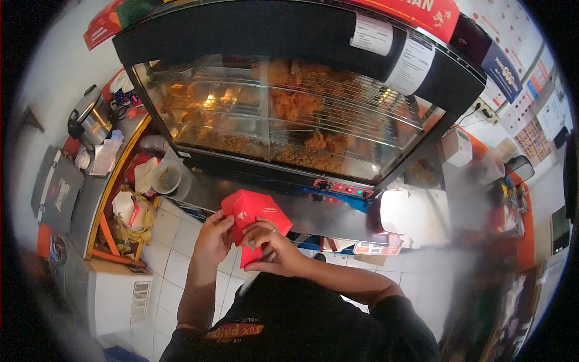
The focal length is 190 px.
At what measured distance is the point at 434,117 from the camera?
0.339 meters

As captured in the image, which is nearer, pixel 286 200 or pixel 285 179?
pixel 285 179

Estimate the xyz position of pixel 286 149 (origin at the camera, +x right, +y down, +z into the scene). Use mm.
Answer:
(-28, -100, 680)

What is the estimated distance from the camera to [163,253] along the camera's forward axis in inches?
50.61

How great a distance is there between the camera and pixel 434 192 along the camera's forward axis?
0.792 m

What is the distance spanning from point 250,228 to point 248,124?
1.413 ft

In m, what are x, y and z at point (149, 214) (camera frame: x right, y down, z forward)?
(-1.155, 0.306, 1.124)

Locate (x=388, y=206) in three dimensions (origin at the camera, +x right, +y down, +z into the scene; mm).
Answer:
(388, 123, 692)

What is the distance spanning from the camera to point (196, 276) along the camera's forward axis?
1.061 ft

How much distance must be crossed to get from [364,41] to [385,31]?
4.0 centimetres

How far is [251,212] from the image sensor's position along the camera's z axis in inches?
14.68

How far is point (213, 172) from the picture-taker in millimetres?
773

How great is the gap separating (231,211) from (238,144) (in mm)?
354

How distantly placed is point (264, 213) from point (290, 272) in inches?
5.79

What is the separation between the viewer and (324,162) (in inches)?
26.28

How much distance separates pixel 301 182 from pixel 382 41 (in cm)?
56.4

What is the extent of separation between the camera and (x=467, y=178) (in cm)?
90.2

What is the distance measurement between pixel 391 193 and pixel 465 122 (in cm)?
88.1

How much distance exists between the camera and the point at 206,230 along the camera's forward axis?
34.2 cm
